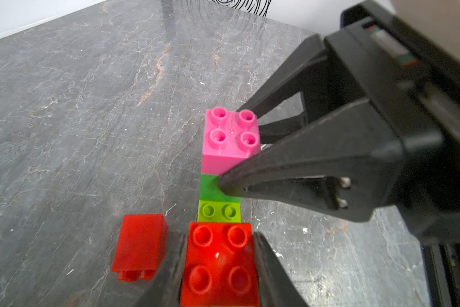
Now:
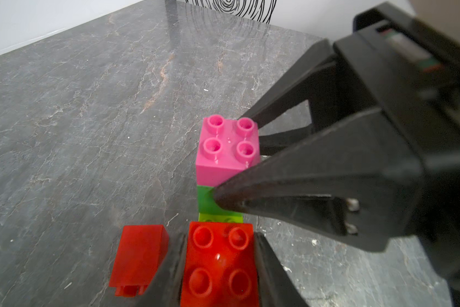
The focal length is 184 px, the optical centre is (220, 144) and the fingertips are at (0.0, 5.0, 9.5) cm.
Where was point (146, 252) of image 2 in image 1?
[145, 240]
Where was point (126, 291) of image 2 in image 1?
[127, 275]
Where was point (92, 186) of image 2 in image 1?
[90, 178]
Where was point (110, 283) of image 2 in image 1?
[111, 269]
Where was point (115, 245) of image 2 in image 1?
[115, 233]
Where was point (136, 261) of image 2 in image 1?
[136, 248]
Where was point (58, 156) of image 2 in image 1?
[55, 148]
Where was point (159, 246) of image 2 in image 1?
[159, 234]
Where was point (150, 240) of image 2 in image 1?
[150, 228]
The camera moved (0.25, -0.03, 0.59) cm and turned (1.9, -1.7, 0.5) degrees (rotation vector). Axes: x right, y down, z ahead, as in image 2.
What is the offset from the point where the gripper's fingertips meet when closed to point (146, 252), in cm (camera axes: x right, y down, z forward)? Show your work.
Match in image 1: (145, 240)
Lens distortion: small
With the camera's turn undone = (145, 240) rotated by (-1.9, 1.7, -0.5) degrees = (151, 247)
Parallax in x = 151 − 146 = 5 px, too small to triangulate
Depth ≈ 13.9 cm
Right of the camera ≈ -5.6 cm
Down from the camera ≈ 7.6 cm
From the fingertips = (right, down, depth) − fingertips = (-5.6, 7.6, 13.9) − (0.0, 5.0, 9.5) = (-5.6, 2.6, 4.4) cm
Would the fingertips close on that exact spot? no
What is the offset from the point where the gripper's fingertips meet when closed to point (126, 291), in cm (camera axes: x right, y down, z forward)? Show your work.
Match in image 1: (127, 275)
Lens distortion: small
With the camera's turn undone = (127, 275) rotated by (-1.9, 1.7, -0.5) degrees = (133, 283)
Parallax in y = 283 − 291 = -8 px, too small to triangulate
Depth ≈ 13.2 cm
Right of the camera ≈ -6.8 cm
Down from the camera ≈ 9.9 cm
From the fingertips = (right, down, depth) − fingertips = (-6.8, 9.9, 13.2) − (0.0, 5.0, 9.5) = (-6.8, 4.9, 3.7) cm
Would the fingertips close on that exact spot? no
